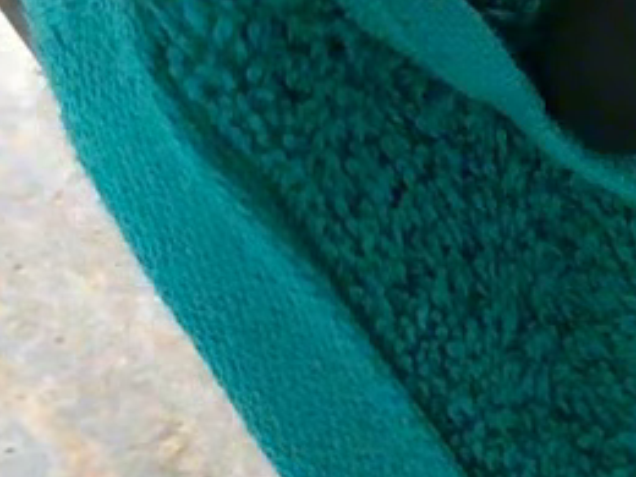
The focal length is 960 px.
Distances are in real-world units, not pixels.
est. distance the point at [194, 377] to the point at [18, 468] ... 13.8 cm
the point at [18, 468] z-depth ... 71.3 cm
distance from the point at [52, 133] to the point at [152, 390] ... 20.7 cm
distance the point at [57, 138] to the point at [52, 260] ... 9.2 cm
the point at [52, 260] camera range ... 72.7 cm
camera depth of the point at [47, 228] ... 73.0 cm
the point at [152, 390] camera range ... 72.0 cm
